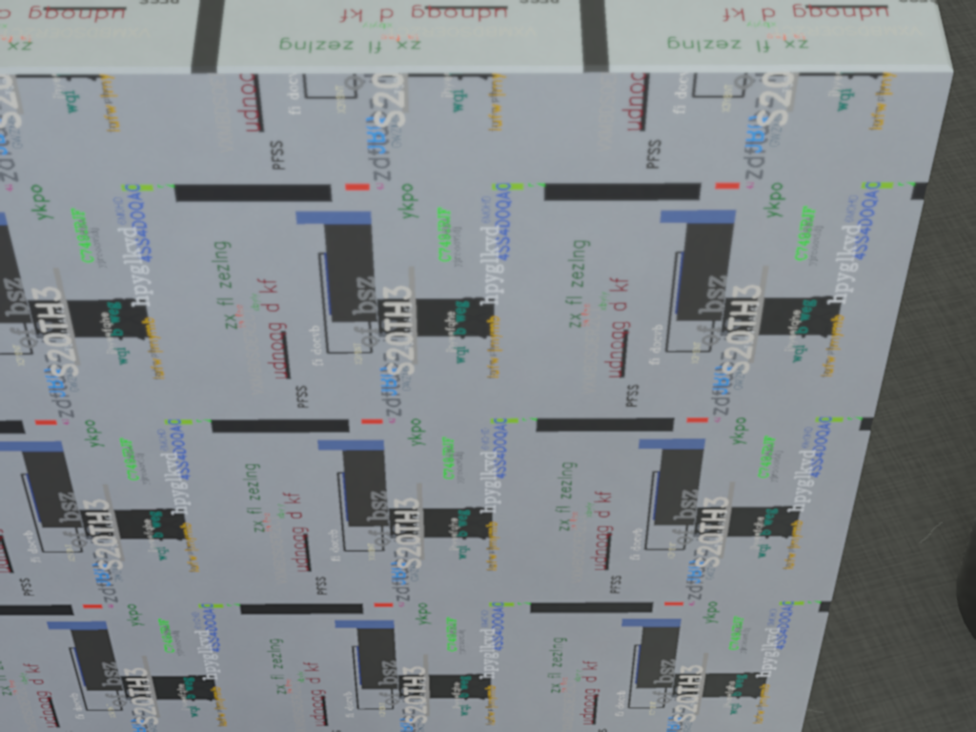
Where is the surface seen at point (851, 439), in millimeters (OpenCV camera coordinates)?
(70, 14, 396)

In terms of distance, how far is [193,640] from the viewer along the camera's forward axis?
17.61 inches

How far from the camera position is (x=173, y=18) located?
331 mm

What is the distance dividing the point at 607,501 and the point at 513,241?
0.08 meters

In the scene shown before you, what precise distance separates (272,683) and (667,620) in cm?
9.1

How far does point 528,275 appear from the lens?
1.180 feet

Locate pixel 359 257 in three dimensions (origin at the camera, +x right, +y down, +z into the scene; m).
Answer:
(-0.022, -0.019, 0.356)

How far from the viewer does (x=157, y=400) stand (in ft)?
1.26

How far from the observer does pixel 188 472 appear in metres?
0.40

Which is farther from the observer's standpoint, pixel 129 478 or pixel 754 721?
pixel 754 721

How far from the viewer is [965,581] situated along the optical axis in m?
0.60

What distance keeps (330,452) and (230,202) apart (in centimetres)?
6.9

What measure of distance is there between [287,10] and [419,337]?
6.9cm

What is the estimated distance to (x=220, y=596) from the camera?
434mm

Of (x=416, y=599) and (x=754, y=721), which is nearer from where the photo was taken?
(x=416, y=599)

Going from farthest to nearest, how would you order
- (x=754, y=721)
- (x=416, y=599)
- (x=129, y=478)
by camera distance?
(x=754, y=721) → (x=416, y=599) → (x=129, y=478)

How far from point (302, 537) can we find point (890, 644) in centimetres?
24.8

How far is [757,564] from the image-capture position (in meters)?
0.43

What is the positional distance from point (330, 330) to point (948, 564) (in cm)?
31.1

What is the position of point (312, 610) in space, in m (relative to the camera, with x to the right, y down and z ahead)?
(-0.038, 0.053, 0.439)

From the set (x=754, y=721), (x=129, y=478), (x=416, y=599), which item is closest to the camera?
(x=129, y=478)

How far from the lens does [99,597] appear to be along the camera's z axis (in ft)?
1.42
